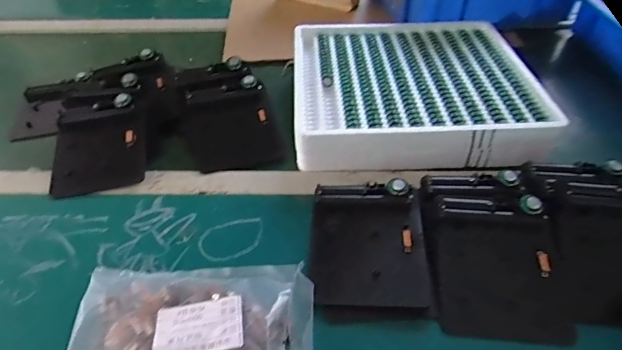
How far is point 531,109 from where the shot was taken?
1.632 ft

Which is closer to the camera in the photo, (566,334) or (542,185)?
(566,334)

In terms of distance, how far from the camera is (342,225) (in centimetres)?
40.2

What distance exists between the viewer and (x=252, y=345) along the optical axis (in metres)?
0.34

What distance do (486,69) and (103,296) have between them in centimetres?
54.7

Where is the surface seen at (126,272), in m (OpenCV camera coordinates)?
(-0.178, 0.094, 0.384)

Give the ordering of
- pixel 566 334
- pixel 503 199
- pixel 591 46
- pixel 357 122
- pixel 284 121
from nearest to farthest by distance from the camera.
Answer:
pixel 566 334
pixel 503 199
pixel 357 122
pixel 284 121
pixel 591 46

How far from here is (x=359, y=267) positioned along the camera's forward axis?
0.38m

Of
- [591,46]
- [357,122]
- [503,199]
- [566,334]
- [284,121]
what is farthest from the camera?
[591,46]

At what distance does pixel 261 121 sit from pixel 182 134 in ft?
0.35

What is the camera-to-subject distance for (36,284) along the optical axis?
1.285 feet

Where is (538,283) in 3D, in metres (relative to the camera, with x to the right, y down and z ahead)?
(0.208, 0.099, 0.364)

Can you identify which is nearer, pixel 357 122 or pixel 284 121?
pixel 357 122

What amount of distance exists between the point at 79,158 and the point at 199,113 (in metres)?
0.16

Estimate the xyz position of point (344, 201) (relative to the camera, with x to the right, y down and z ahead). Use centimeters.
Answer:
(3.5, 2.7, 41.8)

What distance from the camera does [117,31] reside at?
0.81 metres

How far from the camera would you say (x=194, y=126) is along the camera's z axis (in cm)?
53.6

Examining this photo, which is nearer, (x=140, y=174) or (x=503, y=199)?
(x=503, y=199)

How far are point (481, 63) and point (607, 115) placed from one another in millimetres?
325

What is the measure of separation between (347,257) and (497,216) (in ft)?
0.50

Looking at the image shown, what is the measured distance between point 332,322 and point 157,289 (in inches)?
6.44

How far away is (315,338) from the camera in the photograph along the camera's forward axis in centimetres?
33.7

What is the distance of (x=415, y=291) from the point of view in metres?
0.36
